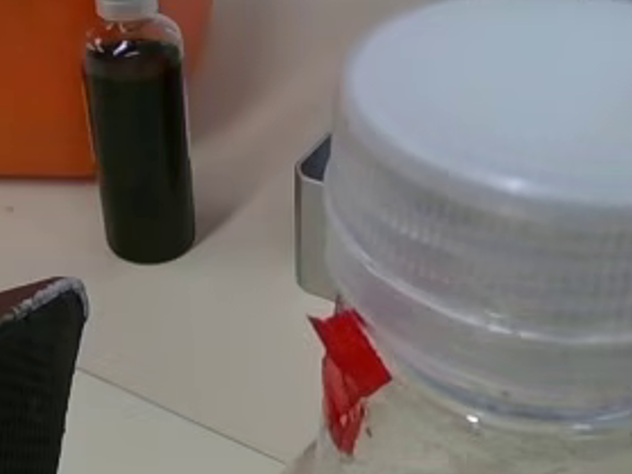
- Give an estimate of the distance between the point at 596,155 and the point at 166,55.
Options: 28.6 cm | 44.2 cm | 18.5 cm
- 28.6 cm
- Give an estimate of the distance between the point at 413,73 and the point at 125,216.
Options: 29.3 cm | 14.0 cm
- 29.3 cm
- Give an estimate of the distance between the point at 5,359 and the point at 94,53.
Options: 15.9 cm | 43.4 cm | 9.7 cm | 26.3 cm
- 26.3 cm
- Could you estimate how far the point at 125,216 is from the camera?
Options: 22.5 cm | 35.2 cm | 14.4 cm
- 35.2 cm
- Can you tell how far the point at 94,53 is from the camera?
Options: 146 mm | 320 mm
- 320 mm
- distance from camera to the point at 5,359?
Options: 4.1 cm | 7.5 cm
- 7.5 cm
